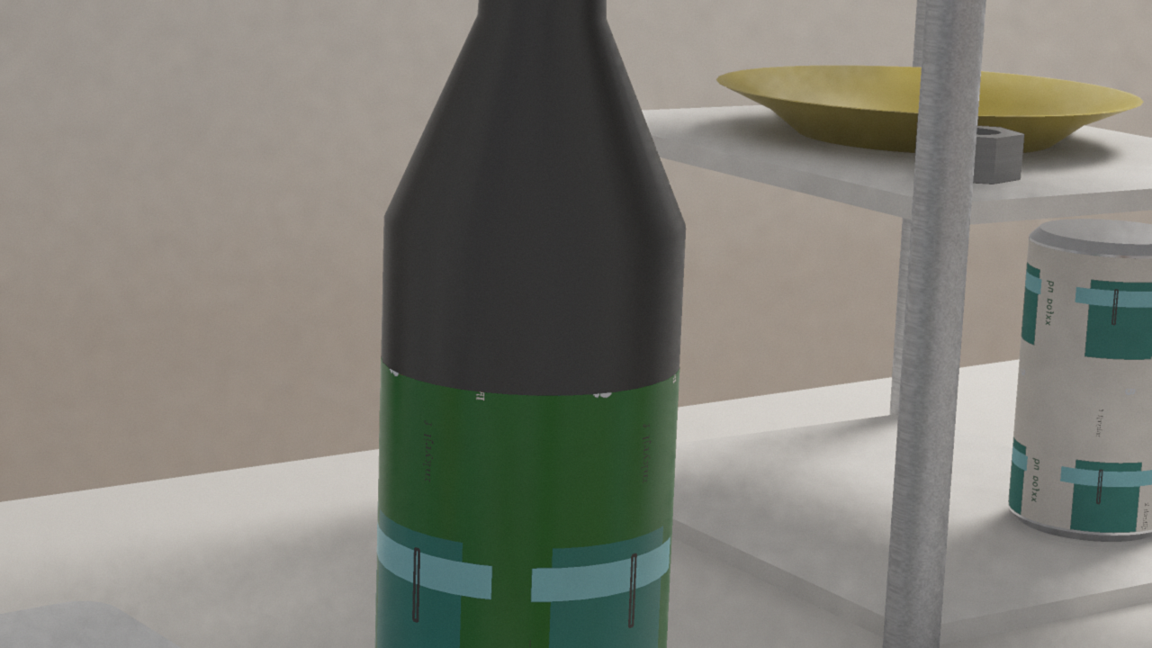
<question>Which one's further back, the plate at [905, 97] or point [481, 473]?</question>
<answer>That would be the plate at [905, 97].</answer>
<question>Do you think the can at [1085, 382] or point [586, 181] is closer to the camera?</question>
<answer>Looks like point [586, 181].</answer>
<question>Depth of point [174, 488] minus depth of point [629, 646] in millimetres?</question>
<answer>Point [174, 488] is 421mm farther back.</answer>
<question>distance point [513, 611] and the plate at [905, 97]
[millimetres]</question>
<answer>It comes to 519mm.</answer>
